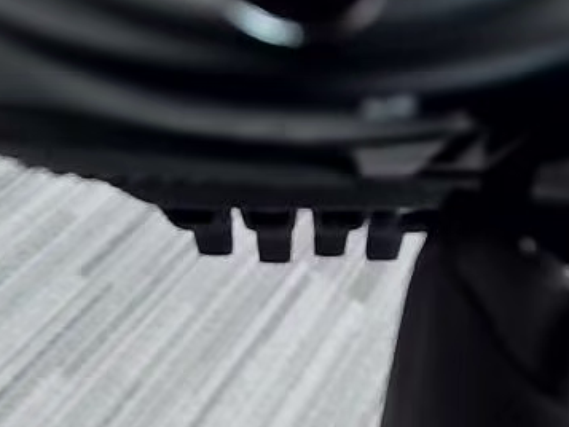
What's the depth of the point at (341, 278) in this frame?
63.8 centimetres

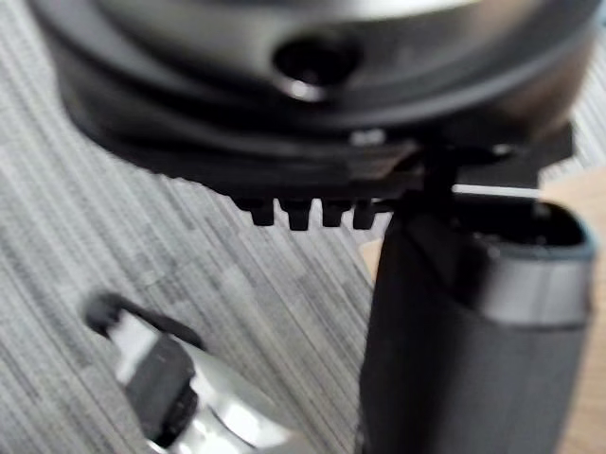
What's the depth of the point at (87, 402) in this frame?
43.2 centimetres

